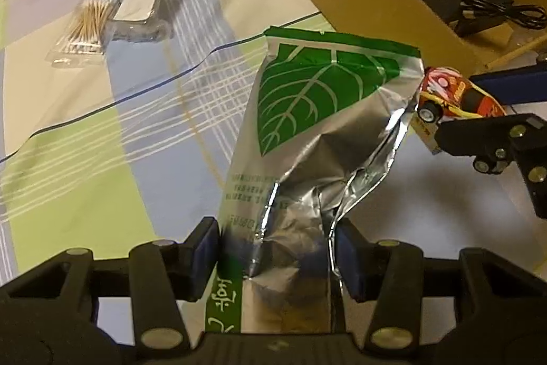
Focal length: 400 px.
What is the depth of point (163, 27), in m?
0.41
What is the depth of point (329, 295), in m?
0.13
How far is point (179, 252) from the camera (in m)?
0.11
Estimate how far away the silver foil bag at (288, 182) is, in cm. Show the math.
Physical size ≈ 5.1 cm
Endpoints: (230, 167), (357, 201)
Apparent size = √((357 − 230)² + (201 − 167)²) = 131 px
Depth = focal length × physical size ÷ apparent size = 400 × 5.1 ÷ 131 = 15.6 cm
